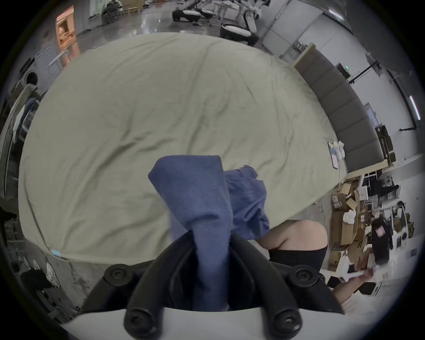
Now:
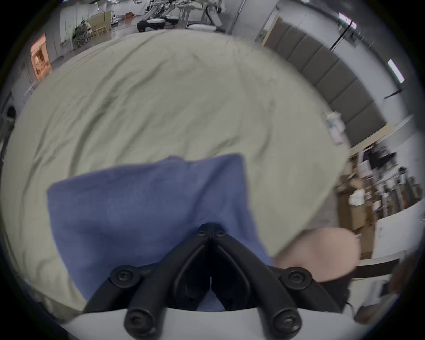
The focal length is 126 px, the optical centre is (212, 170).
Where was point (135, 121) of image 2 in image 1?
[213, 141]
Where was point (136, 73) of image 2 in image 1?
[205, 97]
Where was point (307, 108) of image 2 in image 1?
[314, 138]
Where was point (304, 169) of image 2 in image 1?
[296, 183]
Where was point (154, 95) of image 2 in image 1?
[222, 124]
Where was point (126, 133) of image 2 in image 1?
[209, 147]
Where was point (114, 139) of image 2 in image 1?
[202, 150]
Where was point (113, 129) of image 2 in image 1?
[200, 142]
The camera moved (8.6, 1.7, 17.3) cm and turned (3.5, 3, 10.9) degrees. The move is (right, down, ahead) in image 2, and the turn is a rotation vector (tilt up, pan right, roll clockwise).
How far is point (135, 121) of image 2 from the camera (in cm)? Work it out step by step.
Same point in image 1: (213, 141)
Lens distortion: too large to triangulate
Depth ~ 15.2 cm
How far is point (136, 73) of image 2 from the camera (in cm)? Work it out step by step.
Same point in image 1: (205, 97)
Lens distortion: too large to triangulate
Depth ~ 18.8 cm
